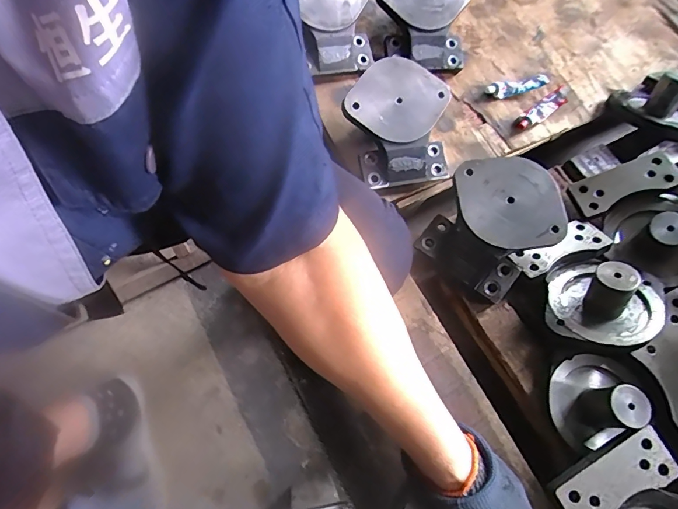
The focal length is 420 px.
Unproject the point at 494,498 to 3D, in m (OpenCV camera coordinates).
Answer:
(0.108, 0.170, 0.293)

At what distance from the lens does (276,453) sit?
0.654m

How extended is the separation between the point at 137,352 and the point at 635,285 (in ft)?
2.402

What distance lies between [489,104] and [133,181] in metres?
0.712

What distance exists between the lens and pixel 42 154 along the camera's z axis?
0.173 metres

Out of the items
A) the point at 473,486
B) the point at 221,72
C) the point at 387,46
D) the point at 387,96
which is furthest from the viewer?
the point at 387,46

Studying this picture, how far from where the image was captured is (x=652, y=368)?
0.528 metres

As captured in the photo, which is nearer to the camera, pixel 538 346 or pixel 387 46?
pixel 538 346

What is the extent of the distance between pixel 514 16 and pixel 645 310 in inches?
22.73

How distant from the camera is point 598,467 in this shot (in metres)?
0.473

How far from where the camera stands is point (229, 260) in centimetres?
23.2

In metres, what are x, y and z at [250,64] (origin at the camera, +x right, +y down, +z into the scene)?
(-0.035, -0.074, 0.164)

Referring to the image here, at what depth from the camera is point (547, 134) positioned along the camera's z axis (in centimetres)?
73.1

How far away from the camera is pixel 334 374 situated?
10.99 inches

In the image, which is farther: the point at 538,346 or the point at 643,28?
the point at 643,28

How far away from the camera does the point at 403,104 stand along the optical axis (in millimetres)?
665

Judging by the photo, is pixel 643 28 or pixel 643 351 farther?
pixel 643 28

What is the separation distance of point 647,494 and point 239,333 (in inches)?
23.25

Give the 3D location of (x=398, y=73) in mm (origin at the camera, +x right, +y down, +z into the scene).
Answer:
(93, -281, 650)

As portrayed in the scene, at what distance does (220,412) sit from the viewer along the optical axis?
67.2cm

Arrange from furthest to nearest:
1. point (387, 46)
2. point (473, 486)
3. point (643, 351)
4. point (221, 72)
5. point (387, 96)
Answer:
point (387, 46)
point (387, 96)
point (643, 351)
point (473, 486)
point (221, 72)

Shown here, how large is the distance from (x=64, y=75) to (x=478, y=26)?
0.837 m

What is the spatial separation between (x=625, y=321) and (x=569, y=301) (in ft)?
0.221
